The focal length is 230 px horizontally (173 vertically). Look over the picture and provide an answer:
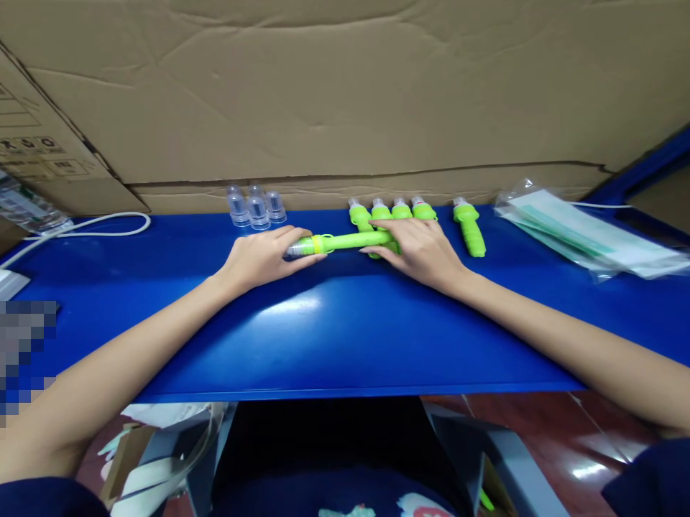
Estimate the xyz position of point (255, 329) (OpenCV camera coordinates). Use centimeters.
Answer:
(-10.8, 11.4, 25.8)

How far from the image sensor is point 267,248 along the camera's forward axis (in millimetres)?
245

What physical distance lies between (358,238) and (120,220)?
1.474ft

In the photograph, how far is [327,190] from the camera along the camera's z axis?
17.03 inches

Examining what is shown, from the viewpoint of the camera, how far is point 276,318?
0.272m

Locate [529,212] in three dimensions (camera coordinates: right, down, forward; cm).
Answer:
(31.4, -10.7, 47.3)

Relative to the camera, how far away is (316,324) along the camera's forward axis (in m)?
0.274

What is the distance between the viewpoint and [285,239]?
256 mm

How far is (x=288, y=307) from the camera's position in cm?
28.9

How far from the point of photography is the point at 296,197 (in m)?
0.437

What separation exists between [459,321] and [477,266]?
0.587 feet

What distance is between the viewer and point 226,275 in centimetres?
24.2

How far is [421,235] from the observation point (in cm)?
28.4

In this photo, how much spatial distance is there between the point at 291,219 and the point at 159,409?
91.5 cm

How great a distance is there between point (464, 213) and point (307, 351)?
1.283ft

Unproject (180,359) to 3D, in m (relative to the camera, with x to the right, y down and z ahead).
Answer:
(-0.177, 0.144, 0.215)
